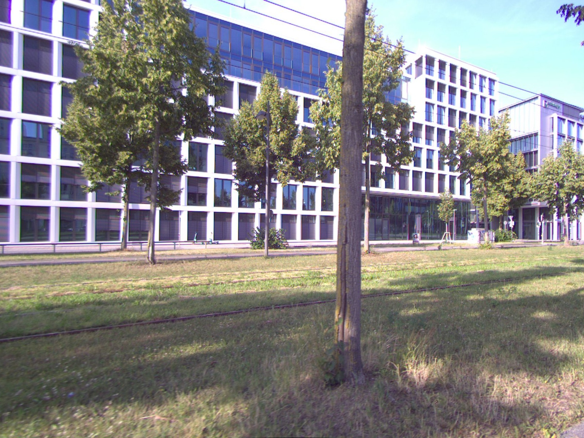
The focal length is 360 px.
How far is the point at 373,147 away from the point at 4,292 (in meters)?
15.3

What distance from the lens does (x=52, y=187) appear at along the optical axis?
30790 mm

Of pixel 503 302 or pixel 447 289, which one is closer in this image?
pixel 503 302

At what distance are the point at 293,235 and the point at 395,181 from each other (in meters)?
18.0

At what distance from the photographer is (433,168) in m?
54.8

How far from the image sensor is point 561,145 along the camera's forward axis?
27383 mm

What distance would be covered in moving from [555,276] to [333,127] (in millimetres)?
10244

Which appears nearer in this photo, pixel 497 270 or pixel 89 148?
pixel 497 270

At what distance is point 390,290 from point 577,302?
3230 mm

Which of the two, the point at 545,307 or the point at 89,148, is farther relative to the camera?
the point at 89,148

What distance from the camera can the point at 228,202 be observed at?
38.8 metres

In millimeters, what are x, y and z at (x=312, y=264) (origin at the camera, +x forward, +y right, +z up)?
(12795, 734, -1572)

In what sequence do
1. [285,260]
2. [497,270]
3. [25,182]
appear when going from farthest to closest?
1. [25,182]
2. [285,260]
3. [497,270]

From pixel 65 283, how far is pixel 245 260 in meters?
6.00

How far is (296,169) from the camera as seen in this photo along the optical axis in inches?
1095

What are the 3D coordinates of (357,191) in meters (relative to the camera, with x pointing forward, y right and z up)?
(3.10, 0.57, 0.23)

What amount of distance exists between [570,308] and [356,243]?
4.98 meters

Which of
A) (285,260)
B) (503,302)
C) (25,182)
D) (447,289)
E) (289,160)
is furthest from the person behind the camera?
(25,182)

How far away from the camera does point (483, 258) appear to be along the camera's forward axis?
15.0 metres

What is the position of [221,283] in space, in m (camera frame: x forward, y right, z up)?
(8.43, -1.65, -1.45)

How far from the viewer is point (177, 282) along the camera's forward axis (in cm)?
867

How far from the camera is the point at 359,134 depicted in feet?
10.1

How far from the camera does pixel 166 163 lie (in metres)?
23.4
